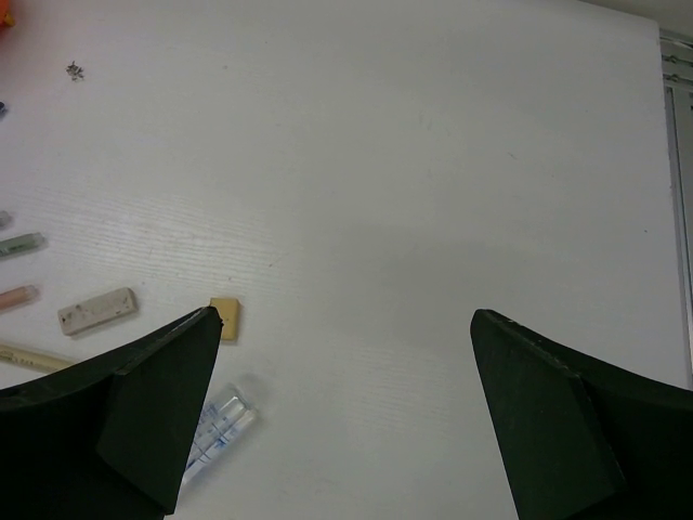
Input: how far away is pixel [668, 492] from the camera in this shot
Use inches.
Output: ~2.4 in
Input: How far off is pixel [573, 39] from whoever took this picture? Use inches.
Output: ~19.3 in
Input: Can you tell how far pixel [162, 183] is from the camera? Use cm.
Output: ~37.8 cm
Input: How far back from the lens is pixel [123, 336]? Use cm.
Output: ~33.4 cm
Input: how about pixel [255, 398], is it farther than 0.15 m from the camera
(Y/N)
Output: Y
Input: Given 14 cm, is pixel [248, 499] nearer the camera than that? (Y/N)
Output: N
